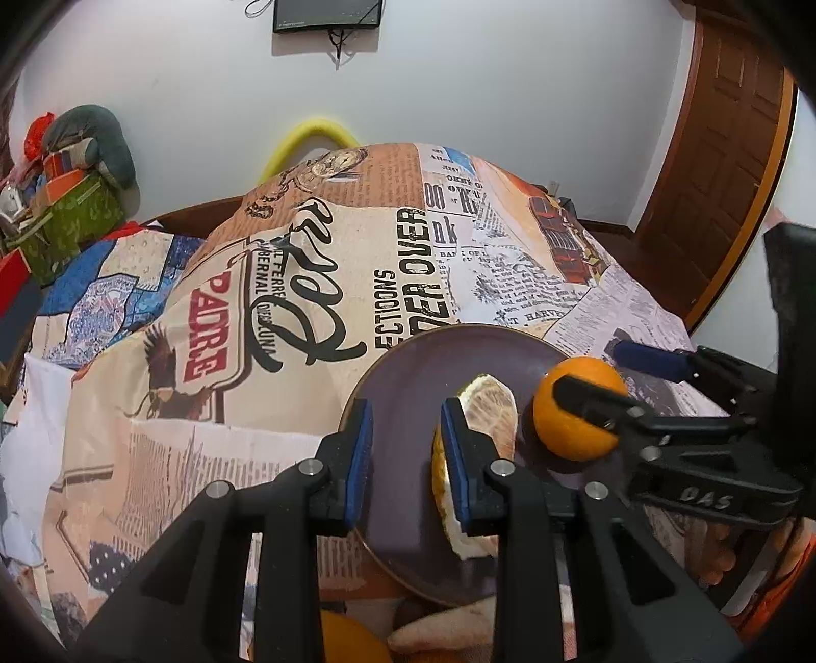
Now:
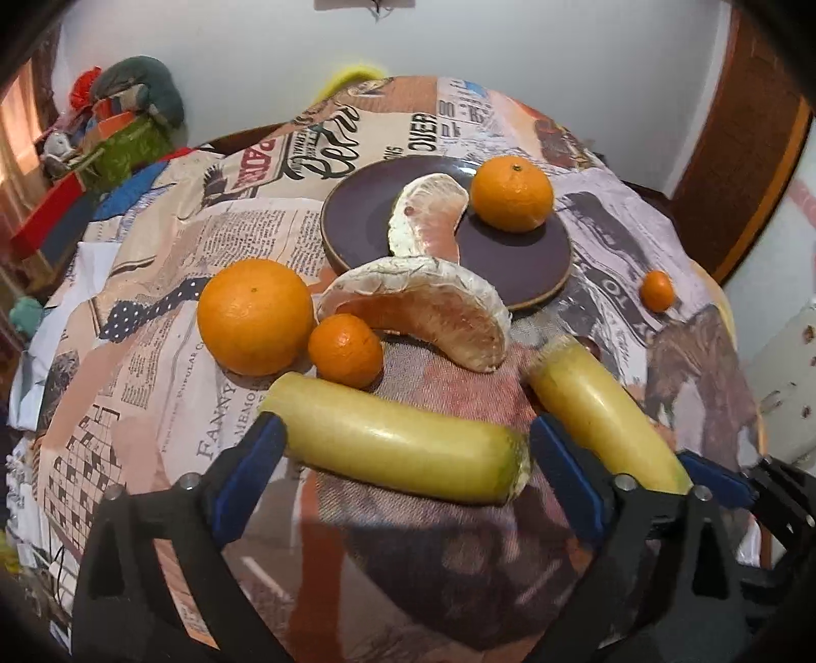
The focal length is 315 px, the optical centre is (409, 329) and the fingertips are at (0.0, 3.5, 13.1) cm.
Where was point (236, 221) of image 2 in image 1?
[213, 479]
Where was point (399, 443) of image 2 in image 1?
out of view
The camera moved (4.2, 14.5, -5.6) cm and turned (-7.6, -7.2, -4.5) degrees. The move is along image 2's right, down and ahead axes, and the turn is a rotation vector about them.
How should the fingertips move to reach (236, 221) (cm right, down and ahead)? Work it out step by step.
Same point in image 1: (213, 479)
Lens distortion: too large to triangulate
Estimated depth ≈ 21.7 cm
Right of the camera ≈ -14.0 cm
Down from the camera ≈ -8.8 cm
From the fingertips = (right, down, depth) - fingertips = (-14.0, -8.8, 21.7) - (0.0, 3.5, 13.1) = (-14.0, -12.3, 8.6) cm
Between the fingers? no
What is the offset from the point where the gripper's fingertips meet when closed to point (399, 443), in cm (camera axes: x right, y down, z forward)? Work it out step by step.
Same point in image 1: out of view, so can't triangulate
Estimated depth ≈ 11.1 cm
Right of the camera ≈ -0.4 cm
Down from the camera ≈ 4.3 cm
From the fingertips = (right, down, depth) - fingertips = (-0.4, 4.3, 11.1) - (0.0, 3.5, 13.1) = (-0.4, 0.8, -2.0) cm
Between the fingers? yes
